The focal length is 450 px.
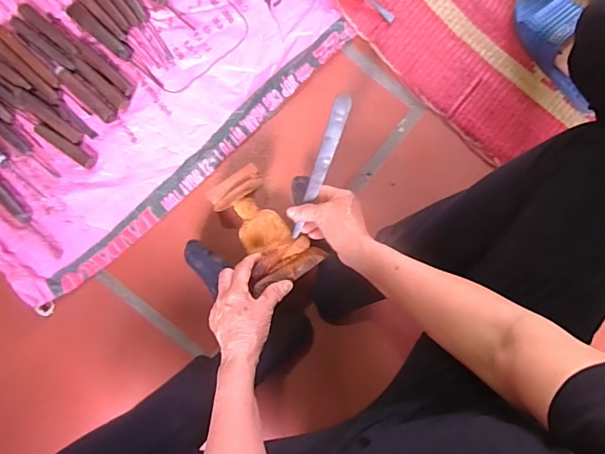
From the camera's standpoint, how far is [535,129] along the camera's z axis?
71.2cm

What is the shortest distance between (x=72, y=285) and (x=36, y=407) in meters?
0.179

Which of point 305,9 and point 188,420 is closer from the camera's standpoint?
point 188,420

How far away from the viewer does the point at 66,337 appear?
0.679 metres

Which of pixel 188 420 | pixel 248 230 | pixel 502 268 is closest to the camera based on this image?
pixel 502 268

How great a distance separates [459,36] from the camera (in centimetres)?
73.0

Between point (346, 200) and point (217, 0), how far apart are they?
40.0 cm

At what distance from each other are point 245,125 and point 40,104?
0.305 meters

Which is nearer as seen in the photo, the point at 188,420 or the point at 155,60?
the point at 188,420

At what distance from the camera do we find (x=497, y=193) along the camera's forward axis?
0.479 m

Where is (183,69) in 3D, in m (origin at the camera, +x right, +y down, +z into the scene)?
(-0.182, -0.243, 0.717)

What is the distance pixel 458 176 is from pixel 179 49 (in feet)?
1.553

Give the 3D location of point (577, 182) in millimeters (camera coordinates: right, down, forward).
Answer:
(257, -42, 412)

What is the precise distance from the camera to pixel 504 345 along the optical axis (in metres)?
0.379

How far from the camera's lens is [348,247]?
20.93 inches

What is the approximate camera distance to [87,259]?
68.6cm

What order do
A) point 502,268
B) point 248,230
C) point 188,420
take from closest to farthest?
point 502,268 → point 188,420 → point 248,230

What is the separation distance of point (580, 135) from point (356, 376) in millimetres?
449

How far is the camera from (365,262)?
1.692 feet

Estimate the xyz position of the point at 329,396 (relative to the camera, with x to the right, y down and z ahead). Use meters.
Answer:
(0.043, 0.257, 0.684)

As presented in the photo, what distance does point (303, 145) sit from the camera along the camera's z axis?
72.3cm

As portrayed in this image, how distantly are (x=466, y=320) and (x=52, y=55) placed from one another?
69.2 cm

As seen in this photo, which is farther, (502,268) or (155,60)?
(155,60)
